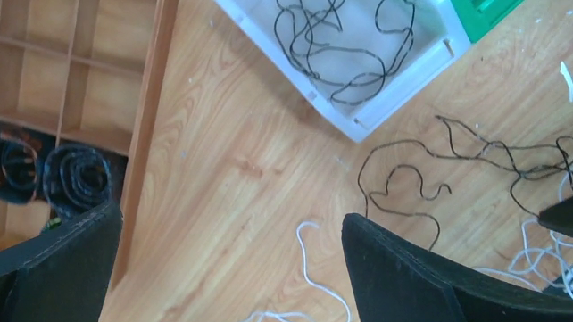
**Distance from the end of the fingers to the small white scrap at pixel (565, 70), please. (in millimetres) No need to be exact. Reply in plain English.**
Measured from the fingertips, the small white scrap at pixel (565, 70) is 339 mm away.

**What is the fingertip distance to the wooden tray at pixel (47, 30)? (in millimetres) No need to be exact. Reply in plain English.**
Right now, the wooden tray is 398 mm from the gripper tips.

